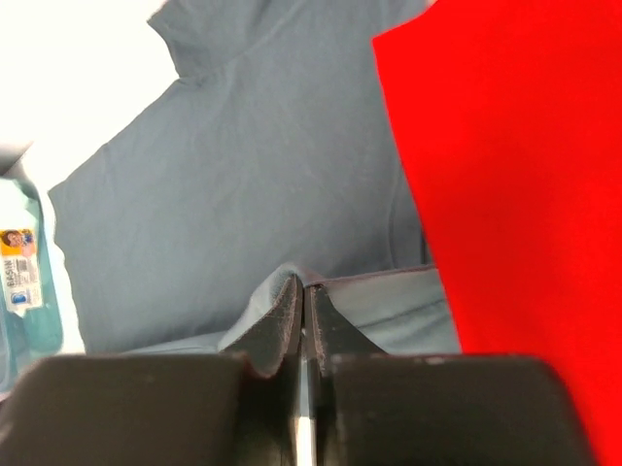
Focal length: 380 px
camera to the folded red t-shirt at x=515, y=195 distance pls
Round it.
14 cm
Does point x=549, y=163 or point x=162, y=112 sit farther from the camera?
point x=162, y=112
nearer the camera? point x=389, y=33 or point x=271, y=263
point x=389, y=33
